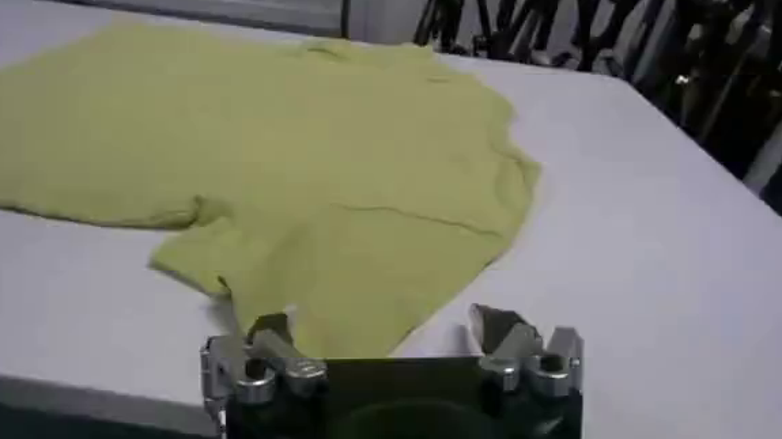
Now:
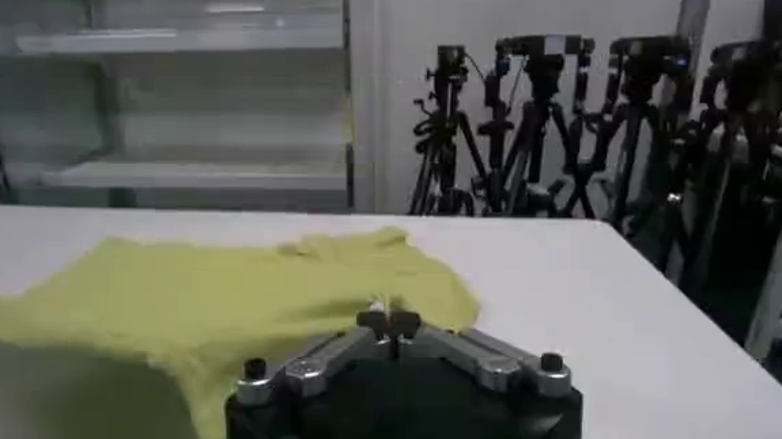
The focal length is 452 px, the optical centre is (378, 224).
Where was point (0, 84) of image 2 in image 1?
out of view
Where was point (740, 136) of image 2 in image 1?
[764, 26]
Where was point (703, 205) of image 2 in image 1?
[705, 98]
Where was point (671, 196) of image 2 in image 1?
[679, 78]
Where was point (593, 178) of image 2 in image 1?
[601, 55]
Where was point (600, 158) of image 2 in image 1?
[613, 32]
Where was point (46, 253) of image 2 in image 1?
out of view
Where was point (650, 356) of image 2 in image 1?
[665, 198]
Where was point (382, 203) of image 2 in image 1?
hidden
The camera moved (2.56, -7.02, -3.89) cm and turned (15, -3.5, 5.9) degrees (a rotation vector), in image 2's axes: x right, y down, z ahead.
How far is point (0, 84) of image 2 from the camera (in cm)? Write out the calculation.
Match in image 1: out of view, so can't triangulate
Depth ≈ 117.5 cm
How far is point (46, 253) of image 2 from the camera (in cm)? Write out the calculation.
Match in image 1: out of view, so can't triangulate
Depth ≈ 62.9 cm
